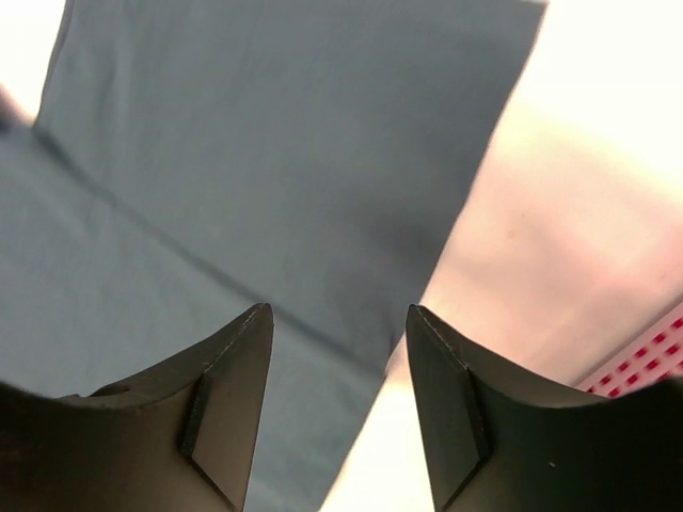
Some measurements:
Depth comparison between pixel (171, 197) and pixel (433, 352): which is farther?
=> Pixel (171, 197), I'd say.
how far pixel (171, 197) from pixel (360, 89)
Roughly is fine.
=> My estimate is 109 millimetres.
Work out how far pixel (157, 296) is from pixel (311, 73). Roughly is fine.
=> Roughly 147 millimetres in a straight line.
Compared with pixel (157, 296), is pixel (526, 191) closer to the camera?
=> Yes
